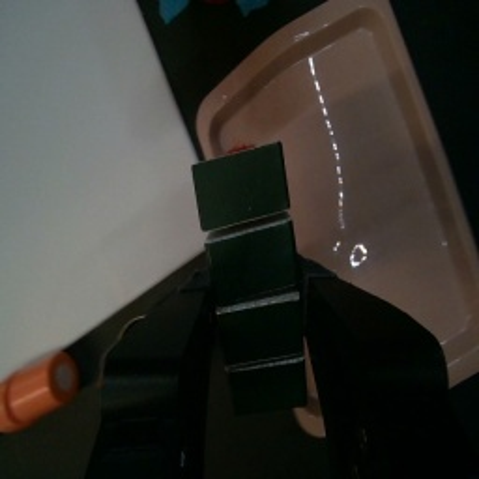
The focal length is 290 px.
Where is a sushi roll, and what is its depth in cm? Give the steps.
Location: (246, 262)
Edges: (211, 286), (300, 272)
Size in the image = sqrt((300 - 211)**2 + (286 - 272)**2) = 90 px
Real size ~ 3.4 cm
Depth = focal length * real size / size in the image = 290 * 3.4 / 90 = 11.0 cm
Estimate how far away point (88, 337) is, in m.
0.269
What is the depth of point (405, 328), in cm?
8.0
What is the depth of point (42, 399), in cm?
25.1
